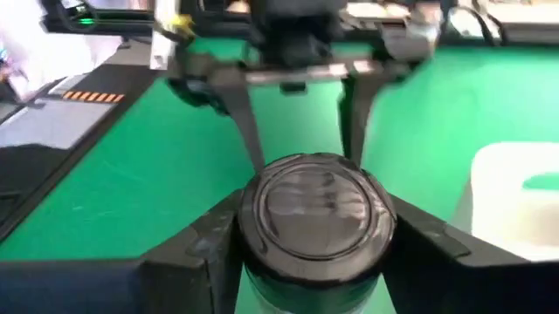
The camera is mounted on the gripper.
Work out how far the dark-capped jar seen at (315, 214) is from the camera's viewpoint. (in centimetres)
~8.1cm
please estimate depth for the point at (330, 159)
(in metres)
~0.094m
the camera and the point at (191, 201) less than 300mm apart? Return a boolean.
True
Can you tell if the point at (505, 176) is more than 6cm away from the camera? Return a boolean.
True
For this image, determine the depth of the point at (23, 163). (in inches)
~10.5in
